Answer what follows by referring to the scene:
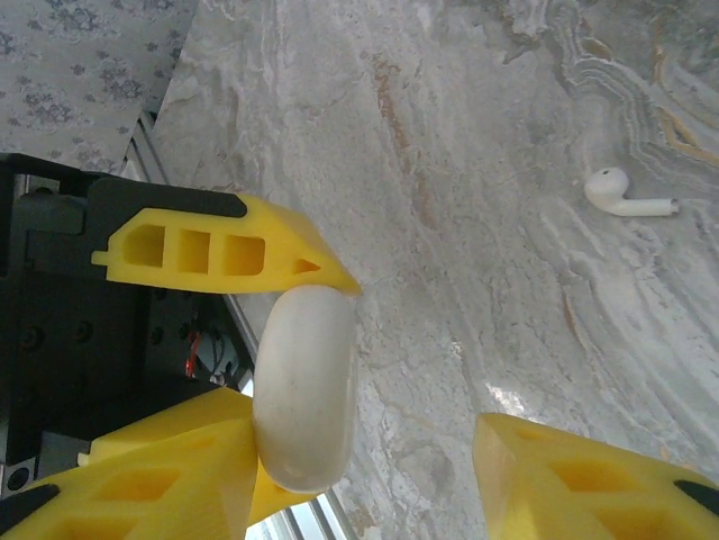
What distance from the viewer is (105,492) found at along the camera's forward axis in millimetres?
65

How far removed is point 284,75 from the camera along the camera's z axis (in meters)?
0.35

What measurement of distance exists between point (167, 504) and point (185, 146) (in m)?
0.47

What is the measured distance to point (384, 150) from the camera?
26.7 centimetres

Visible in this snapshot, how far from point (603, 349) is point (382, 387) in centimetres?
12.1

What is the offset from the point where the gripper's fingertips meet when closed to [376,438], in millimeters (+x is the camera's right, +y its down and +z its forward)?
(8, 62, 160)

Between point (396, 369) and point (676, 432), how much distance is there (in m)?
0.13

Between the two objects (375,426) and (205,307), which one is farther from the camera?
(205,307)

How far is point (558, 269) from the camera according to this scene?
0.624ft

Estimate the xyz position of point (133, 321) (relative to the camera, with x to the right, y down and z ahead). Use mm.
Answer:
(-76, 17, 146)

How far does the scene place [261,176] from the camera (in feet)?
1.18

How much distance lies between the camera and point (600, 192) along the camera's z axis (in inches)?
6.67

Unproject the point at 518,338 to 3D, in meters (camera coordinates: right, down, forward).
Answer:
(0.072, 0.031, 0.200)

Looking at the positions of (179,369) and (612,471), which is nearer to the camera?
(612,471)

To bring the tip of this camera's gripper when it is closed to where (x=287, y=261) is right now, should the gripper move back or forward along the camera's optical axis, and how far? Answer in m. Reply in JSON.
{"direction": "forward", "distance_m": 0.018}

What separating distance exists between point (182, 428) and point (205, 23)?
1.543 ft

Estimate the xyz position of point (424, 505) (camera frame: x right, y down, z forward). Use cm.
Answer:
(3.3, 12.3, 22.8)

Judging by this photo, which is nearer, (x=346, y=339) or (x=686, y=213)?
(x=346, y=339)

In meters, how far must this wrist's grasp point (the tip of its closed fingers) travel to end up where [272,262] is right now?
0.05

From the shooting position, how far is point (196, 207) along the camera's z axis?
110 millimetres

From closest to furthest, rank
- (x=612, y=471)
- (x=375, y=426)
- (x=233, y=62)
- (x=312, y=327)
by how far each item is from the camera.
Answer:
(x=612, y=471)
(x=312, y=327)
(x=375, y=426)
(x=233, y=62)

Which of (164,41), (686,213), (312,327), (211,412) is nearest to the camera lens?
(312,327)

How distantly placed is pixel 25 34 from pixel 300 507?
21.48 inches

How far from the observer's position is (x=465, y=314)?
0.723ft

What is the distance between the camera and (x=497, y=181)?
0.21 meters

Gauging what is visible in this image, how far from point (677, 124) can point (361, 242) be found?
0.549 ft

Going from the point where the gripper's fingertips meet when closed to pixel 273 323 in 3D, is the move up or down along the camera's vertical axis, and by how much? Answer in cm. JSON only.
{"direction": "up", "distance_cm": 2.3}
